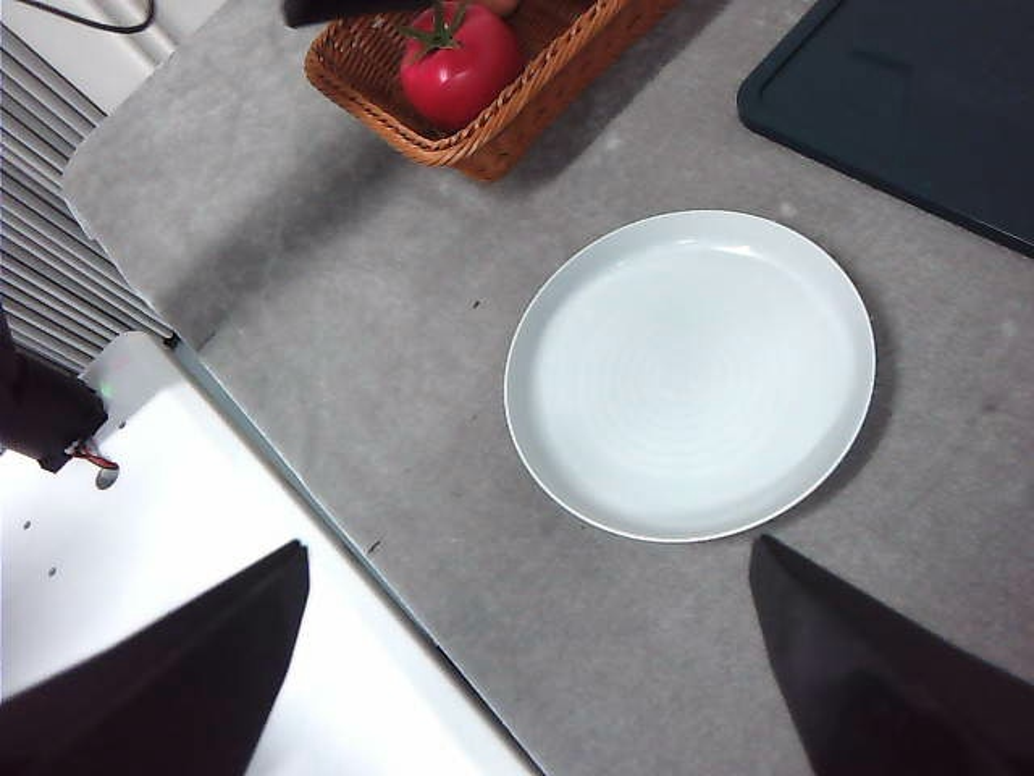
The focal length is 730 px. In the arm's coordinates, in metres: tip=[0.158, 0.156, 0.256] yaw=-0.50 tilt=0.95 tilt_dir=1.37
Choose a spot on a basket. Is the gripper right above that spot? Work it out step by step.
Basket: pixel (487, 131)
Going straight down, the gripper lands at: (734, 710)
Offset right in the image ≈ -0.092 m
Offset up in the image ≈ 0.305 m
Image right, in the arm's axes = (cos(yaw), sin(yaw)) = (cos(-0.50), sin(-0.50)) = (0.878, -0.479)
Image up, in the arm's axes = (-sin(yaw), cos(yaw)) = (0.479, 0.878)
Move = offset right × image right + offset up × image up = -0.092 × (0.878, -0.479) + 0.305 × (0.479, 0.878) = (0.065, 0.312) m
Goal = tip + move = (0.158, 0.156) + (0.065, 0.312) = (0.223, 0.468) m
Distance to move = √(0.065² + 0.312²) = 0.319 m
Lined up (within 0.02 m)? 0.319 ≥ 0.02, so no
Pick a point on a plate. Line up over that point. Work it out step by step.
Plate: pixel (690, 372)
Going straight down, the gripper lands at: (734, 710)
Offset right in the image ≈ 0.000 m
Offset up in the image ≈ 0.160 m
Image right, in the arm's axes = (cos(yaw), sin(yaw)) = (cos(-0.50), sin(-0.50)) = (0.878, -0.479)
Image up, in the arm's axes = (-sin(yaw), cos(yaw)) = (0.479, 0.878)
Move = offset right × image right + offset up × image up = 0.000 × (0.878, -0.479) + 0.160 × (0.479, 0.878) = (0.077, 0.140) m
Goal = tip + move = (0.158, 0.156) + (0.077, 0.140) = (0.235, 0.296) m
Distance to move = √(0.077² + 0.140²) = 0.160 m
Already lined up (within 0.02 m)? 0.160 ≥ 0.02, so no
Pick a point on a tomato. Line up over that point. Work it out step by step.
Tomato: pixel (461, 67)
Going straight down, the gripper lands at: (734, 710)
Offset right in the image ≈ -0.107 m
Offset up in the image ≈ 0.358 m
Image right, in the arm's axes = (cos(yaw), sin(yaw)) = (cos(-0.50), sin(-0.50)) = (0.878, -0.479)
Image up, in the arm's axes = (-sin(yaw), cos(yaw)) = (0.479, 0.878)
Move = offset right × image right + offset up × image up = -0.107 × (0.878, -0.479) + 0.358 × (0.479, 0.878) = (0.078, 0.366) m
Goal = tip + move = (0.158, 0.156) + (0.078, 0.366) = (0.236, 0.522) m
Distance to move = √(0.078² + 0.366²) = 0.374 m
Already lined up (within 0.02 m)? 0.374 ≥ 0.02, so no
